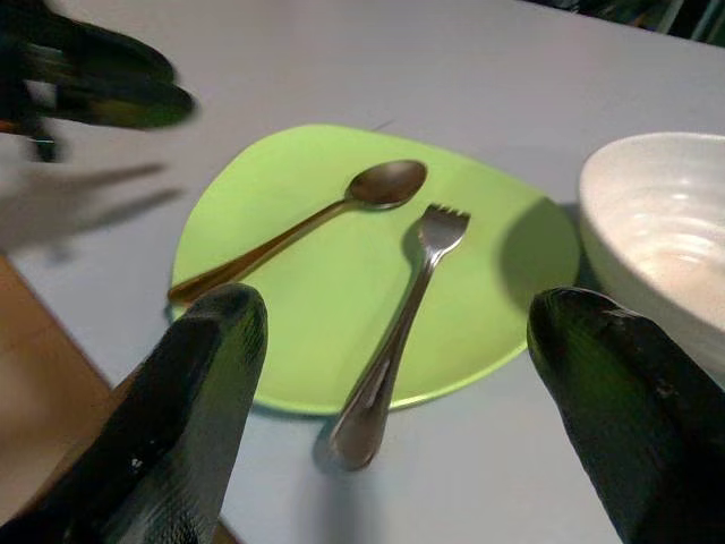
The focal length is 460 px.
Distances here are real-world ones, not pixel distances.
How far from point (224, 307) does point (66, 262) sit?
8.43 inches

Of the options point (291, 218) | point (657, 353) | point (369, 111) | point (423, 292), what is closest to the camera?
point (657, 353)

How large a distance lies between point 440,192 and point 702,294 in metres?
0.148

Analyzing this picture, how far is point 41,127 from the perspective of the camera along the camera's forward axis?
0.622 feet

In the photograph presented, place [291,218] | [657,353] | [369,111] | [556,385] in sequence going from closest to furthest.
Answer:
1. [657,353]
2. [556,385]
3. [291,218]
4. [369,111]

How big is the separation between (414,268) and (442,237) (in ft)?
0.074

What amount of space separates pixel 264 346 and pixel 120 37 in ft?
0.602

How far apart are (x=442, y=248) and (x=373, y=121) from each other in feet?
0.508

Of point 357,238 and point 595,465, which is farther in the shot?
point 357,238

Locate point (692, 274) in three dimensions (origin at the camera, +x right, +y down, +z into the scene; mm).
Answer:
(169, 5, 233)

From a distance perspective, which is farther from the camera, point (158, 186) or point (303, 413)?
point (158, 186)

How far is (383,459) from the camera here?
0.178 metres

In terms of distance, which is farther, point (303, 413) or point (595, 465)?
point (303, 413)

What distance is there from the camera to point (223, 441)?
76mm

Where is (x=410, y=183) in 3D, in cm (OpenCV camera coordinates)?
(3.2, -5.3, 29.3)

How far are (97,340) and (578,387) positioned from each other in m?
0.213

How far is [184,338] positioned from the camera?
73 mm

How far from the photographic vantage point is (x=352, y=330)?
0.215 meters

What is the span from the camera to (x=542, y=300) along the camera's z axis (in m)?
0.097

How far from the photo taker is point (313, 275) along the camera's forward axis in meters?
0.243

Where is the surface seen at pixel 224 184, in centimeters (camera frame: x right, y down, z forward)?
(-8.5, -5.1, 28.7)

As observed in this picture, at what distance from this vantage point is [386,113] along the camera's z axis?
0.364 m

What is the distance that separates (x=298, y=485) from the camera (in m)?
0.171
